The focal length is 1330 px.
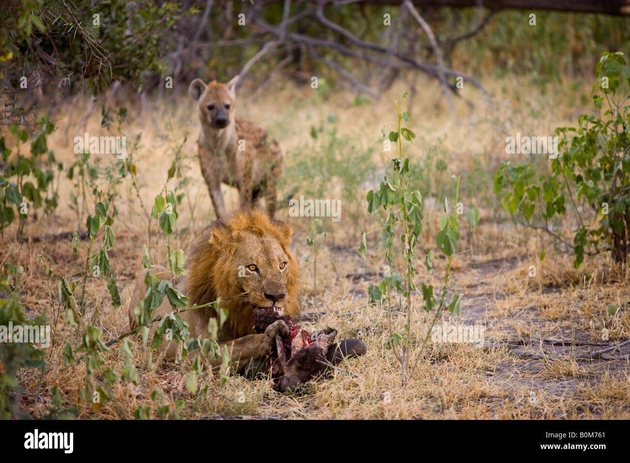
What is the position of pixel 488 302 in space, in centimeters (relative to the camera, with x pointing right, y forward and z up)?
(138, 1062, -57)

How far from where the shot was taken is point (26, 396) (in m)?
7.11

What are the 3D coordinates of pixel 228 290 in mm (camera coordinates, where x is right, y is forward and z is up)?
(-498, 7652, -342)

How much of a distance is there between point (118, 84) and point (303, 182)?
302 cm

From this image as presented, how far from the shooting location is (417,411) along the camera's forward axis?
6.87 m

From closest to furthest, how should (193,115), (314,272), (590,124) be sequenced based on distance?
(314,272) → (193,115) → (590,124)

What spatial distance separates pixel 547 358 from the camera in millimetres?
8141

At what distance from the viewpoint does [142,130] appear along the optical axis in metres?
19.7

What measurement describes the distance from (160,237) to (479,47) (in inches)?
621

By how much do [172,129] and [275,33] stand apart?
10.1 metres

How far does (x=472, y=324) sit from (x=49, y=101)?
6.48 meters

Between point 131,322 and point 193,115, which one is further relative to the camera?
point 193,115

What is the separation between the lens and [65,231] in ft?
44.3

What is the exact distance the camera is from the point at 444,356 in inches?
333

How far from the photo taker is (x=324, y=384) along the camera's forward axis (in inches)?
293

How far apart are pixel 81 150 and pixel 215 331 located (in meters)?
6.74

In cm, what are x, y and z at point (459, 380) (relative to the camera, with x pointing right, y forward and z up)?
(82, 758, -85)

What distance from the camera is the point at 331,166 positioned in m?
15.2

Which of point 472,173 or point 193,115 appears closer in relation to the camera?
point 472,173

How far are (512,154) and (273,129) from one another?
383 centimetres

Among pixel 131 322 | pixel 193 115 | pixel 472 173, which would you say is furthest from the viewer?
pixel 193 115

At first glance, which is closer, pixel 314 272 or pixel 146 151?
pixel 314 272
